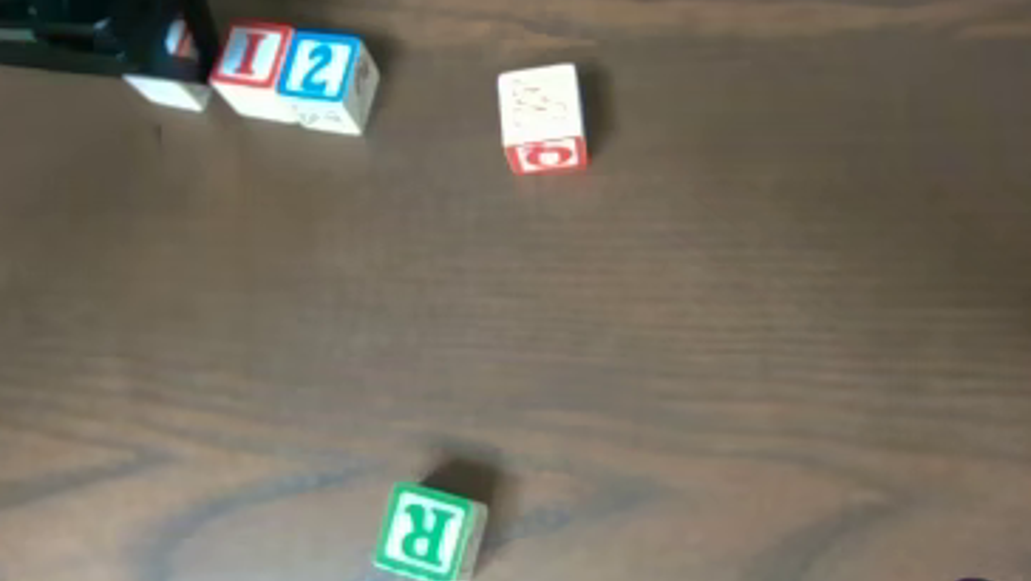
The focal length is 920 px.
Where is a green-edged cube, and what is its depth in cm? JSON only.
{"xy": [431, 534], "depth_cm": 31.3}
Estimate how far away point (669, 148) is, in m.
0.36
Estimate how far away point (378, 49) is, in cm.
40.0
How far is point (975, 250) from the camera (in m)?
0.33
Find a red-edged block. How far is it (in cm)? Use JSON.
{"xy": [256, 49], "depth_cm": 37.5}
